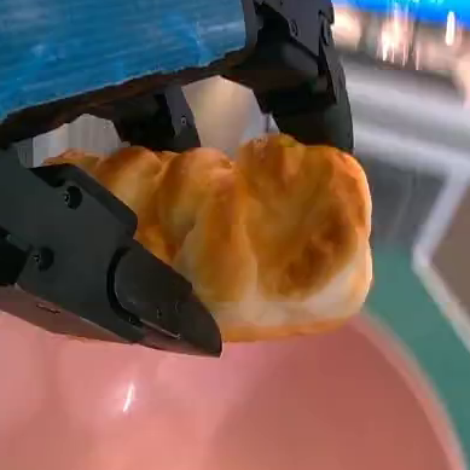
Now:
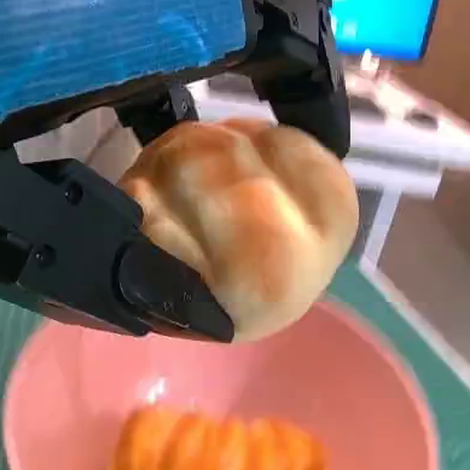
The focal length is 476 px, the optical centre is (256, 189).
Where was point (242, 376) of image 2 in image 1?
[241, 385]
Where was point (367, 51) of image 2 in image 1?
[451, 19]
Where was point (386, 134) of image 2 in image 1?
[460, 115]
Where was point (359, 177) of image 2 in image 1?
[421, 161]
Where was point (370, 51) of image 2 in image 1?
[454, 19]
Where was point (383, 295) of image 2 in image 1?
[428, 300]
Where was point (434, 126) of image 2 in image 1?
out of view
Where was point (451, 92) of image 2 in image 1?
out of view
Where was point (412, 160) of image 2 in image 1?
out of view
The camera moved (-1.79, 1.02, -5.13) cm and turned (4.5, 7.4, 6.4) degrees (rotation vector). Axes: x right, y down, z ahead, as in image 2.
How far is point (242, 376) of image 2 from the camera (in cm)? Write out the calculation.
Same point in image 1: (241, 385)
Lens distortion: small
With the camera's turn undone = (241, 385) rotated by (-4.5, -7.4, -6.4) degrees = (203, 436)
Parallax in y = 436 − 376 = 60 px
Pixels from centre = 436 − 189 = 247 px
Depth = (focal length × move down − pixels from centre × move ahead) / parallax = (476 × 1.02 − 247 × (-5.13)) / 60 = (485.52 − (-1267.11)) / 60 = 1752.63 / 60 = 29.2 cm
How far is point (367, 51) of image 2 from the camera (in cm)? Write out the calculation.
Same point in image 1: (451, 19)
Lens distortion: small
With the camera's turn undone = (451, 19) rotated by (-4.5, -7.4, -6.4) degrees = (362, 50)
Parallax in x = 362 − 367 = -5 px, too small to triangulate
Estimated depth ≈ 107.0 cm
